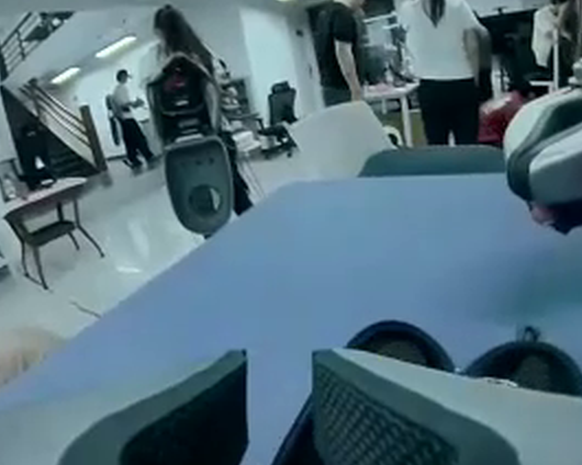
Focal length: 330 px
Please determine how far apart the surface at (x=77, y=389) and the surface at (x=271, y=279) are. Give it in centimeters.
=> 22.3 cm or so.
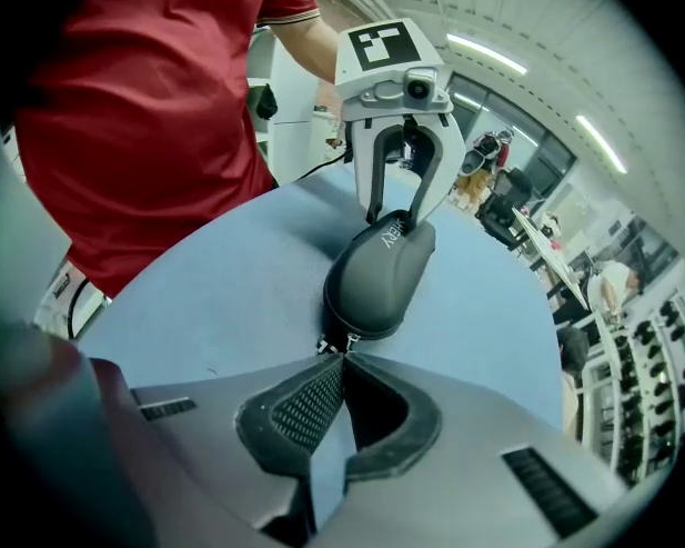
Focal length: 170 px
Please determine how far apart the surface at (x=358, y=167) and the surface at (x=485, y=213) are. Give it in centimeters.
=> 227.8 cm or so.
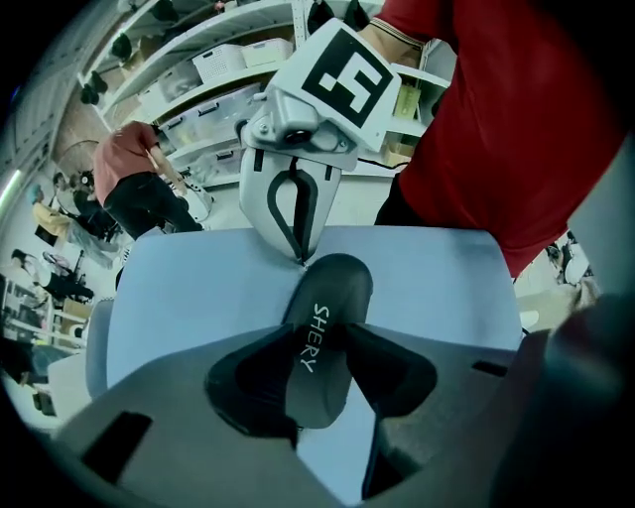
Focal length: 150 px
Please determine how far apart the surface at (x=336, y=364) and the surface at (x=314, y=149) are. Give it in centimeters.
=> 16.7 cm or so.
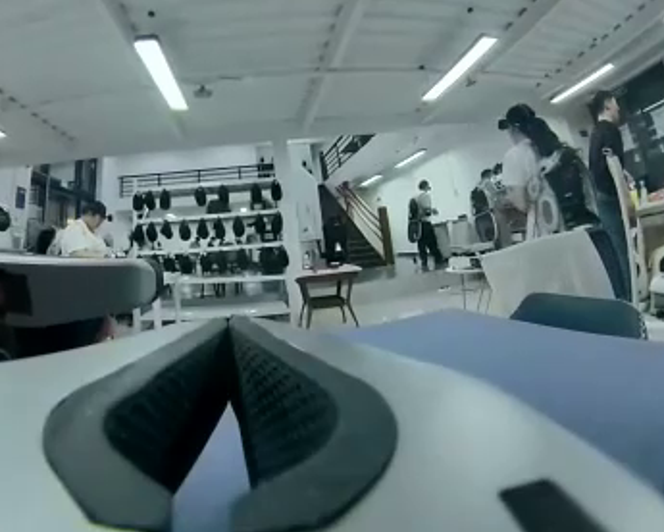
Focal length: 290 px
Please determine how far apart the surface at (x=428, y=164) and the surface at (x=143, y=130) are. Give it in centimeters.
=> 464.9 cm or so.
